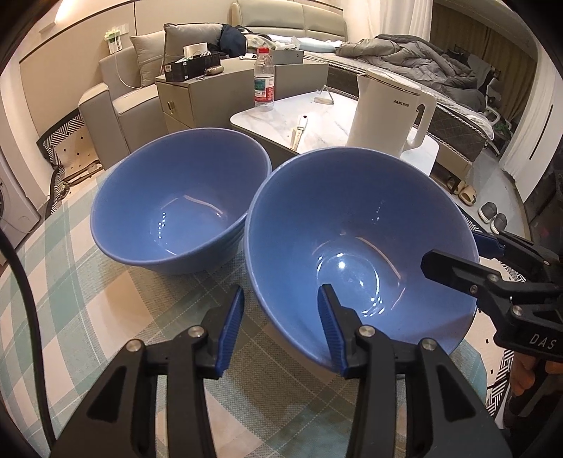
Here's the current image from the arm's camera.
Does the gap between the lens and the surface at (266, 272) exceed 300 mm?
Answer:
no
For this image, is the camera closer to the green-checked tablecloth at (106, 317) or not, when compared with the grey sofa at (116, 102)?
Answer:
yes
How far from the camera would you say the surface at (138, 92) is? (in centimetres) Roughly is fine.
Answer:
It's about 95 cm away.
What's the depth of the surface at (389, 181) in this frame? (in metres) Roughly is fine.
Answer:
0.17 m from the camera.
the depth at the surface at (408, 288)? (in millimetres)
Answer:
The camera is 160 mm from the surface at (408, 288).
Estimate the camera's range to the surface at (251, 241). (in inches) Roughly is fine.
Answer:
Roughly 5 in from the viewpoint.
